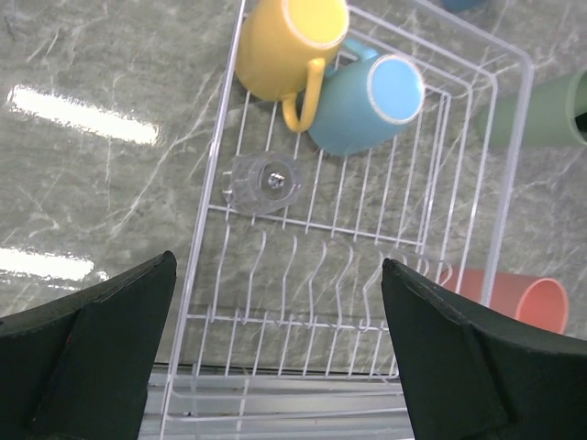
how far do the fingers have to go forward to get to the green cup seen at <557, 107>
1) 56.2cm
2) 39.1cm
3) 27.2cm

3) 27.2cm

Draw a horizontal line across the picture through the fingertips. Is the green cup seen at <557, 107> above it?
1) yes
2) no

1) yes

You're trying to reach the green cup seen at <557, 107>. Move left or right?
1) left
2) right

2) right

